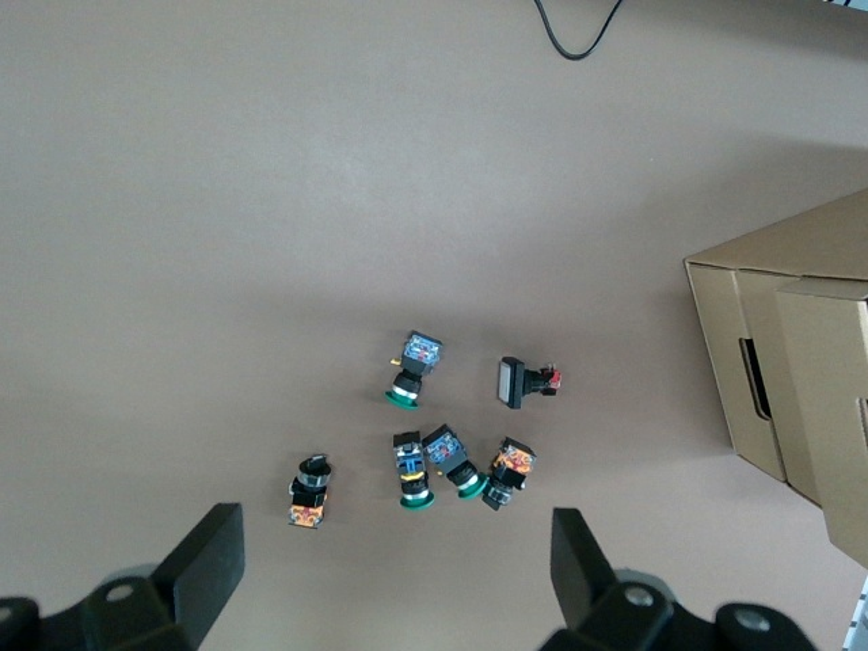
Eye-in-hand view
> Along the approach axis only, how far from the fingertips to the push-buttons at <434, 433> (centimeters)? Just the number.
40.7
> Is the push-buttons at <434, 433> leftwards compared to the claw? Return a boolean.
False
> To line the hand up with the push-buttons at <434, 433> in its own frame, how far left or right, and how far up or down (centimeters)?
1.2 right; 10.5 down
